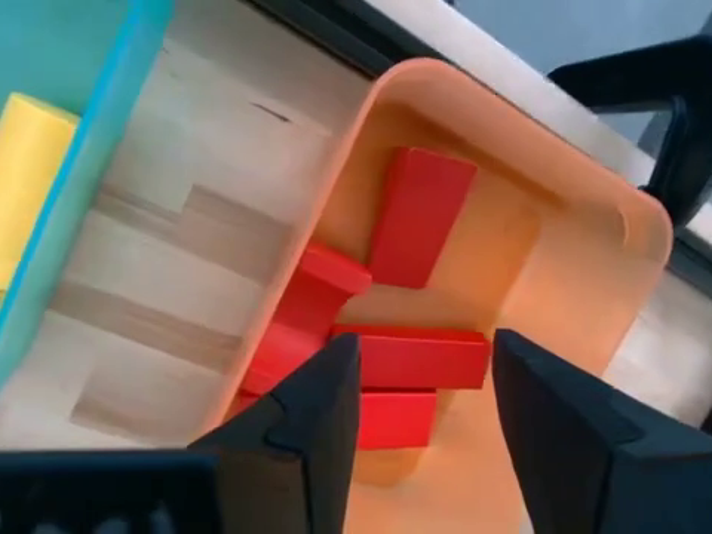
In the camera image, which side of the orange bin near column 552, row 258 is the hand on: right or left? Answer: Left
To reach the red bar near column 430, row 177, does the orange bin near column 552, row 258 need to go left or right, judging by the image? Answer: Left
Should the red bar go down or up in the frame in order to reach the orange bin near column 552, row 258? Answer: Down
